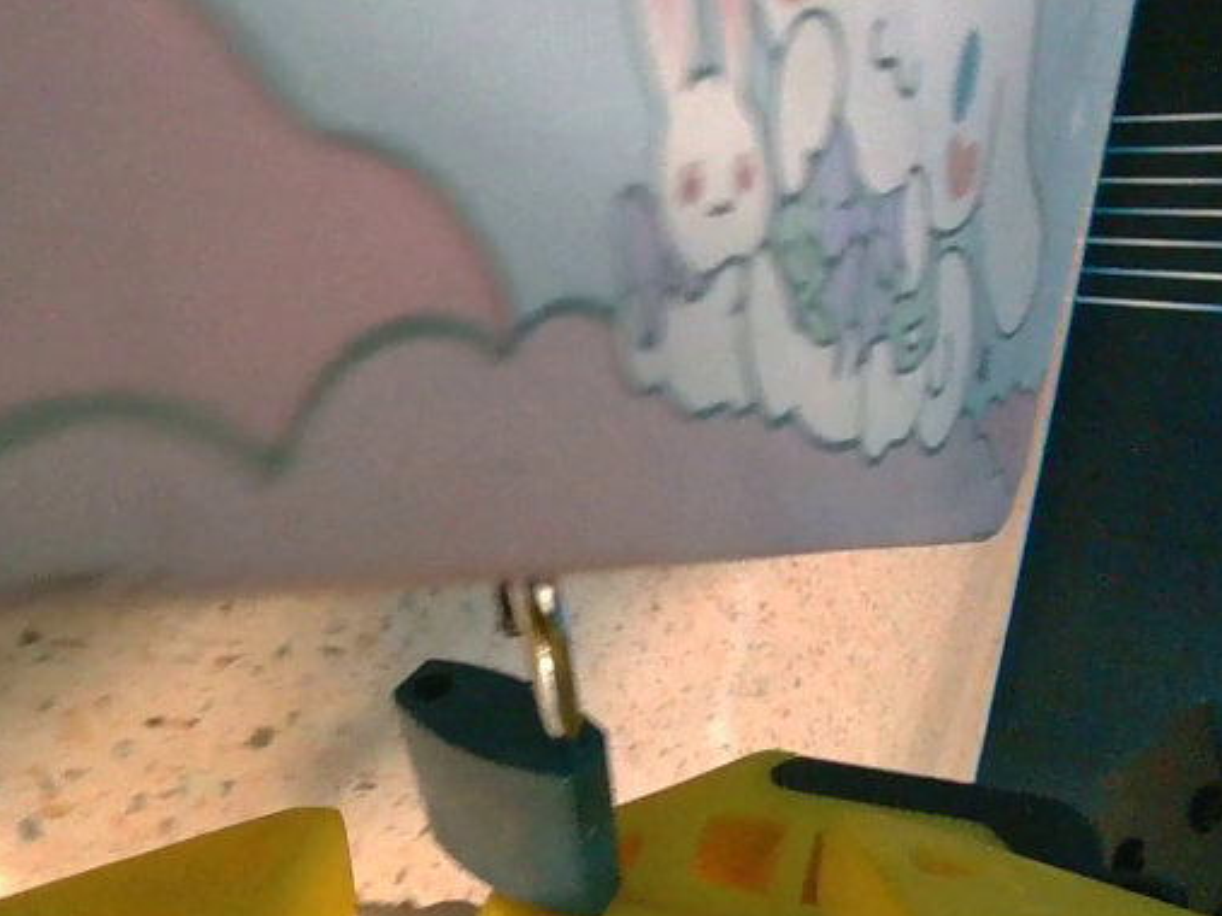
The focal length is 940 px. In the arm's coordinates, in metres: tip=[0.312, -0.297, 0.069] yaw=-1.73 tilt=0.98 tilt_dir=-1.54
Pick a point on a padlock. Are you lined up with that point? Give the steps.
Padlock: pixel (512, 782)
Where the gripper would land if it went straight down: (526, 833)
Gap right in the picture ≈ -0.002 m
Gap up in the picture ≈ 0.007 m
Picture right, in the arm's axes = (cos(yaw), sin(yaw)) = (cos(-1.73), sin(-1.73)) = (-0.159, -0.987)
Picture up, in the arm's axes = (-sin(yaw), cos(yaw)) = (0.987, -0.159)
Move = gap right · picture right + gap up · picture up = -0.002 · (-0.159, -0.987) + 0.007 · (0.987, -0.159) = (0.007, 0.001) m
Goal = tip + move = (0.312, -0.297) + (0.007, 0.001) = (0.319, -0.296) m
Distance to move = √(0.007² + 0.001²) = 0.007 m
Lined up (within 0.02 m)? 0.007 < 0.02, so yes
